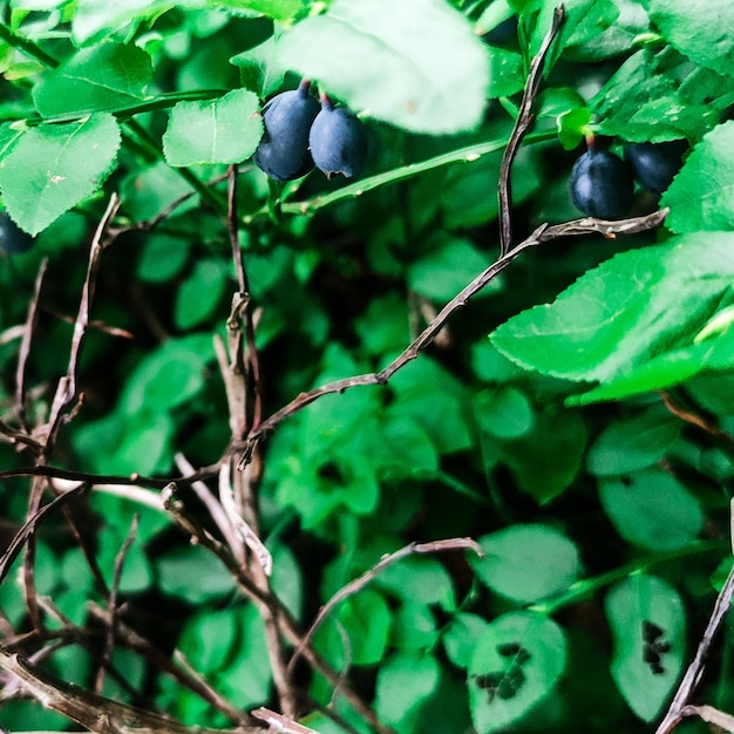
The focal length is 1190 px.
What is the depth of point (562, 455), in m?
0.158
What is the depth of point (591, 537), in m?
0.172
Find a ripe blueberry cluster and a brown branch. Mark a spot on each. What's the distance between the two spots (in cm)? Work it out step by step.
Ripe blueberry cluster: at (620, 175), depth ≈ 12.9 cm
Brown branch: at (448, 311), depth ≈ 12.2 cm
Gap in the image plane ≈ 2.4 cm
Depth gap = 12.9 − 12.2 = 0.7 cm
Straight-line distance = √(gap in the image plane² + depth gap²) = √(2.4² + 0.7²) = 2.5 cm
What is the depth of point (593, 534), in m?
0.173
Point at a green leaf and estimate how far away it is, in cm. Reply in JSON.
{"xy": [633, 644], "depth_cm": 14.1}
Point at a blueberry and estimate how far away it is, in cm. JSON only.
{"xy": [287, 134], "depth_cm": 12.6}
